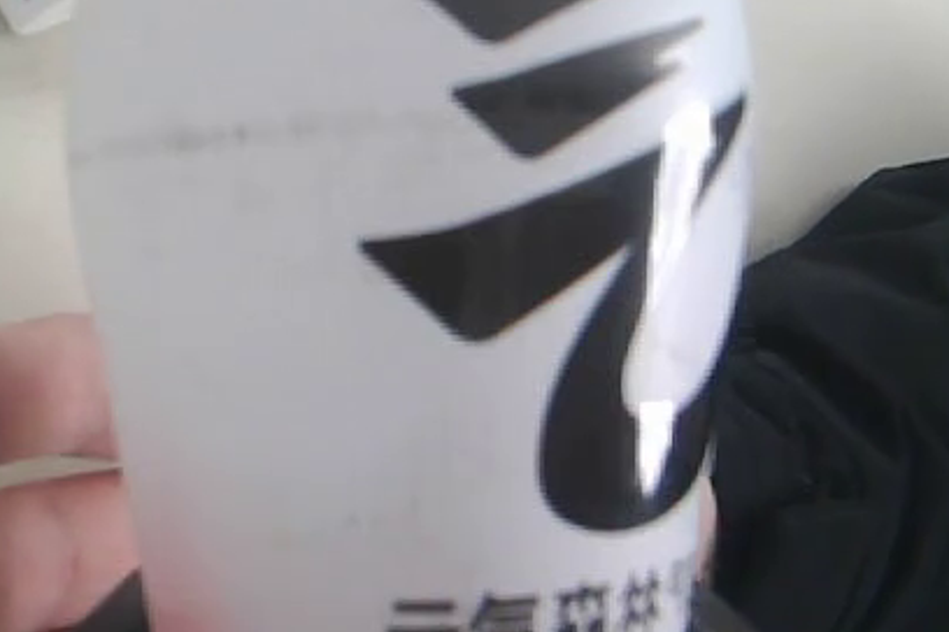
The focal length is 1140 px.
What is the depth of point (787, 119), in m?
0.465
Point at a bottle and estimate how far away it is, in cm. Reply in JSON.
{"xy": [408, 105], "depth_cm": 8.4}
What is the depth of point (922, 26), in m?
0.576
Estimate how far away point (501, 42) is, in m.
0.085
